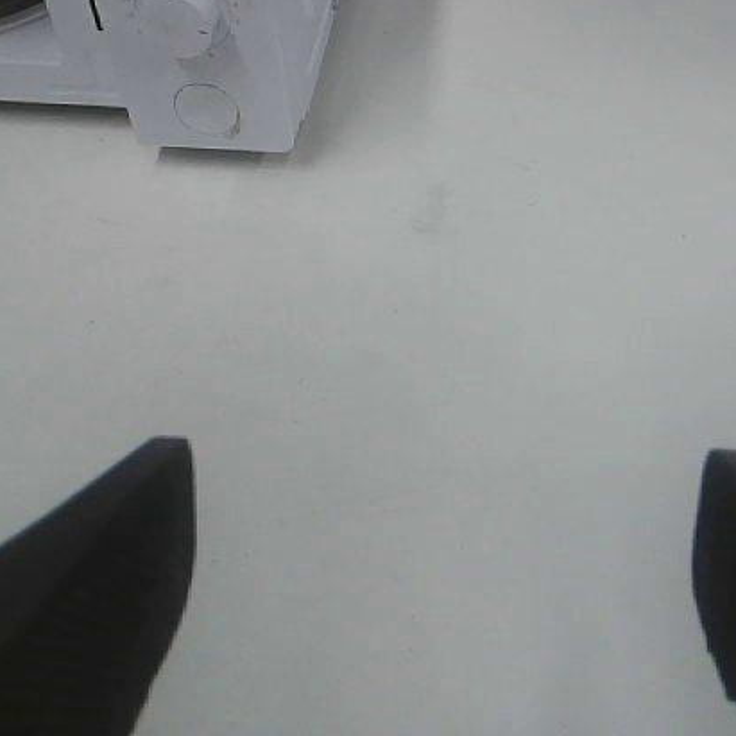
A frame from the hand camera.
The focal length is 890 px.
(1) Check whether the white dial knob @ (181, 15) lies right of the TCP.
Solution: No
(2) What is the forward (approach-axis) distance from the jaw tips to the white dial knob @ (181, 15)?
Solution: 0.364 meters
